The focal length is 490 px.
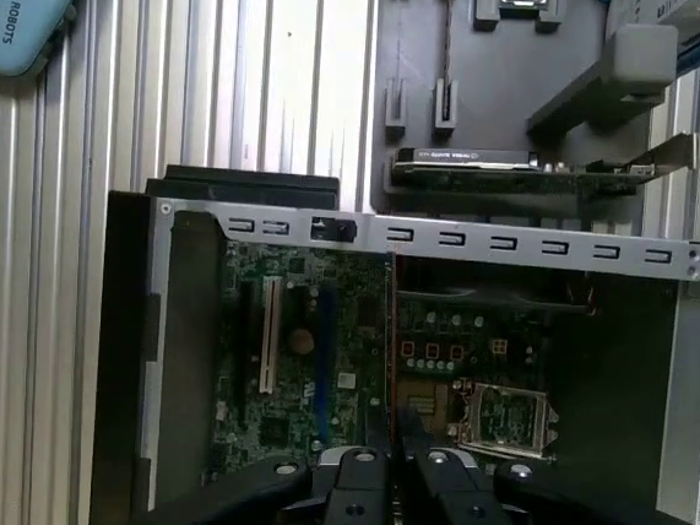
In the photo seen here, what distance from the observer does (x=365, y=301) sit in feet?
1.203

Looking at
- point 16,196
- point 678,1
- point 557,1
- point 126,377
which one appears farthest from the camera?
point 16,196

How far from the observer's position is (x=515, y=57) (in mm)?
363

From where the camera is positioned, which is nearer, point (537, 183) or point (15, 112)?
point (537, 183)

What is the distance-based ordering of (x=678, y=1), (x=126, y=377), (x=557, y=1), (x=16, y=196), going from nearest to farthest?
(x=126, y=377) < (x=678, y=1) < (x=557, y=1) < (x=16, y=196)

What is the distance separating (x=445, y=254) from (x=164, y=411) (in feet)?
0.534

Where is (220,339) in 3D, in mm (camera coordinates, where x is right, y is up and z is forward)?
(-99, -59, 371)

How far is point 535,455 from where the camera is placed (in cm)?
33.5

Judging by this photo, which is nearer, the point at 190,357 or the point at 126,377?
the point at 126,377

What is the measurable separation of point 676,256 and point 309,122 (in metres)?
0.267

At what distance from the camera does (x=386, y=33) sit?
36.8cm

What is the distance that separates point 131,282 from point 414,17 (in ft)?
0.935

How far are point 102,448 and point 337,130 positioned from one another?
26.6cm

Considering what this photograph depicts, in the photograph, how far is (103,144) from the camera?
38.4cm

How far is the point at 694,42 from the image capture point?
10.29 inches

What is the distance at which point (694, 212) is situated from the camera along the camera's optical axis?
1.202 feet

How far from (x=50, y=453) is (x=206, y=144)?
28.1 cm

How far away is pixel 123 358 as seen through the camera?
0.710ft

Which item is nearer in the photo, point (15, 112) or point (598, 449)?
point (598, 449)

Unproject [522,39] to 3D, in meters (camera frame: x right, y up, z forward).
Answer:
(0.130, 0.167, 0.363)

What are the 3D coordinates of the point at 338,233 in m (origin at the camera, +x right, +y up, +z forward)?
(-0.005, 0.012, 0.208)

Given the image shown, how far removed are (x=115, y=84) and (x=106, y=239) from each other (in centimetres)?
23.1

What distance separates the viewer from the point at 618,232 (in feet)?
1.209
